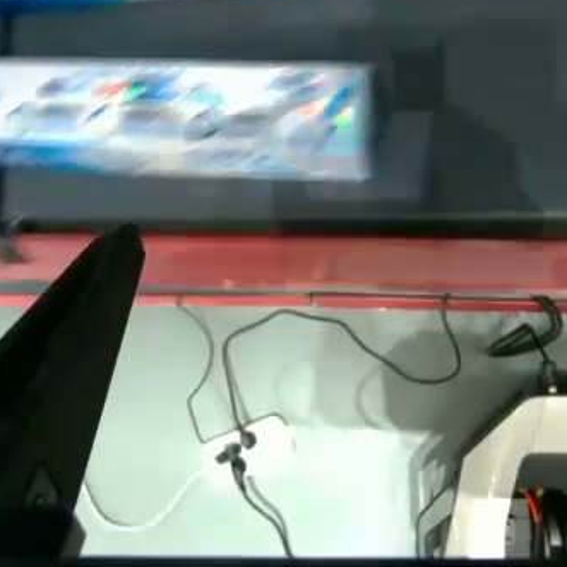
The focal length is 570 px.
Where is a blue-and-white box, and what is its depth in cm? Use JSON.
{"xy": [119, 113], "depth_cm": 21.5}
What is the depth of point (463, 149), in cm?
23.3
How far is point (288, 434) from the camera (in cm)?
111.0
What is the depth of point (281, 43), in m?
0.247
